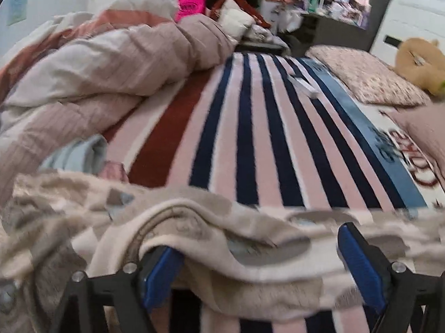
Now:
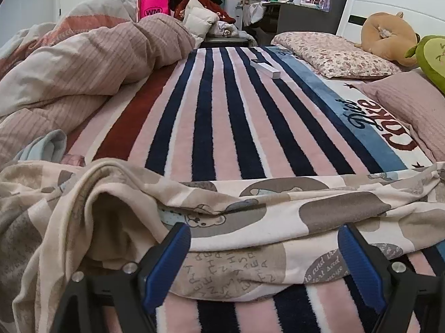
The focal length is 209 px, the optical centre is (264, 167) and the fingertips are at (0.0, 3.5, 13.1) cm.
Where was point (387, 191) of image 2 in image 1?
[410, 234]
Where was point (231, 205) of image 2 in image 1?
[285, 237]
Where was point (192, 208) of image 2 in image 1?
[257, 240]
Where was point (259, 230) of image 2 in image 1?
[305, 264]
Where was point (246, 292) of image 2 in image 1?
[286, 314]
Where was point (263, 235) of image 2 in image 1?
[308, 269]
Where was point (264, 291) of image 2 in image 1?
[300, 314]
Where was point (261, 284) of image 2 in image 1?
[299, 309]
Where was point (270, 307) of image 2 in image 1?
[302, 327]
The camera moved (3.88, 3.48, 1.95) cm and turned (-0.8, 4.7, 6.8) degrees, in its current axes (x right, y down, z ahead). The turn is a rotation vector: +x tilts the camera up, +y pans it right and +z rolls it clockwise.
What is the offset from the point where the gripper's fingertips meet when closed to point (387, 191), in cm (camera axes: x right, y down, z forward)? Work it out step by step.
Same point in image 1: (410, 234)
Lens distortion: too large to triangulate
Depth ≈ 22.3 cm
Right of the camera ≈ 15.1 cm
Down from the camera ≈ 3.0 cm
Offset = (right, down, depth) − fingertips = (15.1, 3.0, 22.3) − (0.0, 3.5, 13.1) = (15.1, -0.5, 9.2) cm
Between the fingers? no
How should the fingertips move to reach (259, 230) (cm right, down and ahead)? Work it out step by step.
Same point in image 1: (305, 264)
Lens distortion: too large to triangulate
Depth ≈ 17.4 cm
Right of the camera ≈ -0.4 cm
Down from the camera ≈ 5.4 cm
Offset = (right, down, depth) − fingertips = (-0.4, 5.4, 17.4) − (0.0, 3.5, 13.1) = (-0.4, 1.9, 4.3) cm
Between the fingers? no
